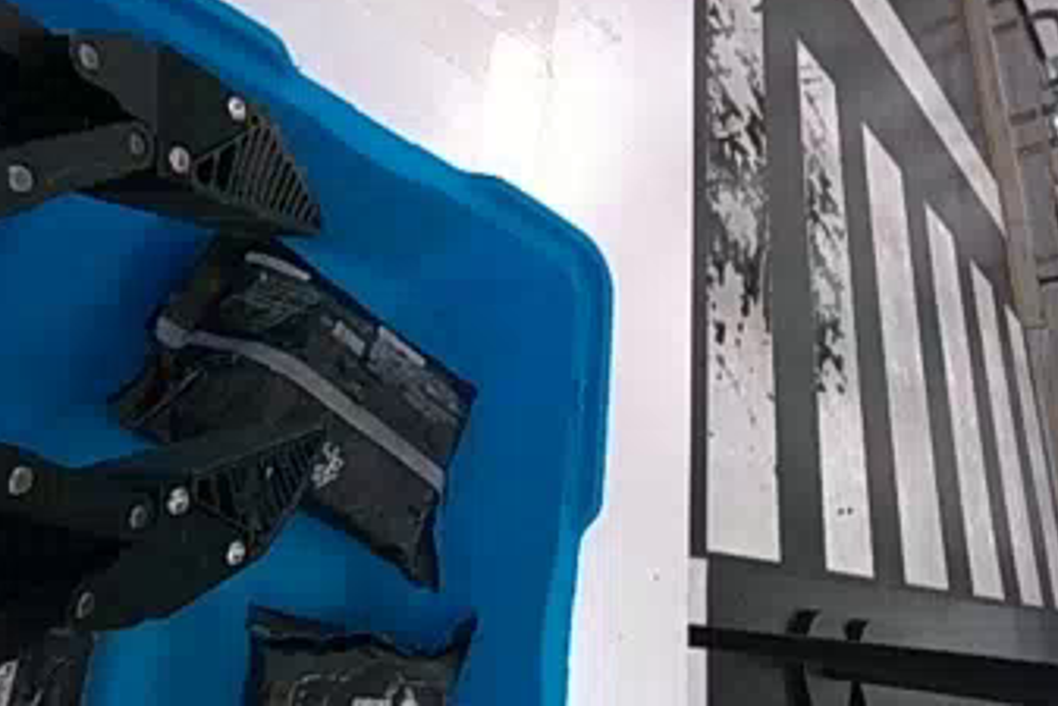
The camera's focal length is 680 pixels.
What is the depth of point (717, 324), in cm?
204.9
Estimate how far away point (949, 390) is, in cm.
371.5
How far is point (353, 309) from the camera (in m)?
0.25
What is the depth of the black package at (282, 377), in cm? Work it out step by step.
Real size ≈ 11.6 cm
Opposite edges: (160, 311), (447, 467)
Apparent size = √((447 − 160)² + (467 − 311)²) = 327 px
Depth = focal length × real size / apparent size = 680 × 11.6 / 327 = 24.1 cm
